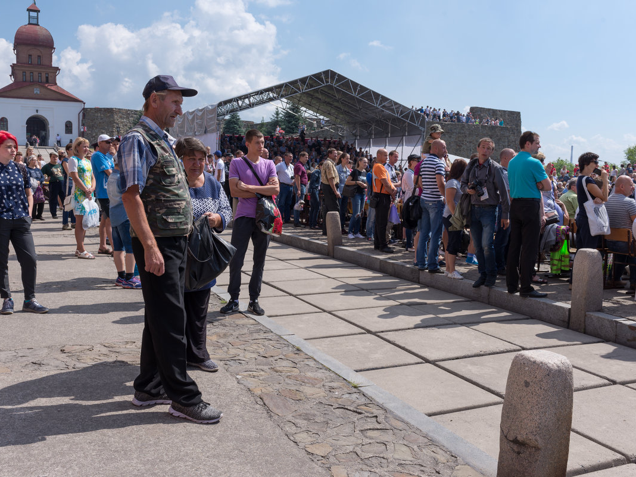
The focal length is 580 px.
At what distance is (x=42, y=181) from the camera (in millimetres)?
15632

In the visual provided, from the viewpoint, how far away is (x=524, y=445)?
2.55 meters

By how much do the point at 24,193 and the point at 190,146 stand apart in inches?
98.7

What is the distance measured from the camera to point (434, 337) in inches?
205

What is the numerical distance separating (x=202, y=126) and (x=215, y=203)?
18.8 metres

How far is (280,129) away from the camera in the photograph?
49.8m

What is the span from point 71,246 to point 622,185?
8.98 meters

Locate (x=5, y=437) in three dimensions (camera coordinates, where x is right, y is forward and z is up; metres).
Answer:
(-1.56, 2.92, -1.00)

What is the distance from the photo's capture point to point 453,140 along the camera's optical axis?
2056 inches

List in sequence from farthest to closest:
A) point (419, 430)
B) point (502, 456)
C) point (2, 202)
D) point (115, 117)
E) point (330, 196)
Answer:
1. point (115, 117)
2. point (330, 196)
3. point (2, 202)
4. point (419, 430)
5. point (502, 456)

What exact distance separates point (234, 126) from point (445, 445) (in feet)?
171

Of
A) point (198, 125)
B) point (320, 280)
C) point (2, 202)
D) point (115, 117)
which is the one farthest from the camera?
point (115, 117)

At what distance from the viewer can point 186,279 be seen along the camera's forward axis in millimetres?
3573

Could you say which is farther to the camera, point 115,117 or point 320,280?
point 115,117

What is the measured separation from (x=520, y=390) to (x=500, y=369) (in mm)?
1870

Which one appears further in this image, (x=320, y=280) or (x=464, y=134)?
(x=464, y=134)

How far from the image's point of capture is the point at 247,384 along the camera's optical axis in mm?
3843

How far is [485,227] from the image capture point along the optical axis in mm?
6877

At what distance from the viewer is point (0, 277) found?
18.0 ft

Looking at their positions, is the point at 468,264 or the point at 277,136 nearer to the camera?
the point at 468,264

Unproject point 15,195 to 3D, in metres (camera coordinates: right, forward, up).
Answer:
(-2.84, 5.49, 0.41)

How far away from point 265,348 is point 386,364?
3.17ft

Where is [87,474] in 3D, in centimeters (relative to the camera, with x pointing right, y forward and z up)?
(-101, 257, -104)
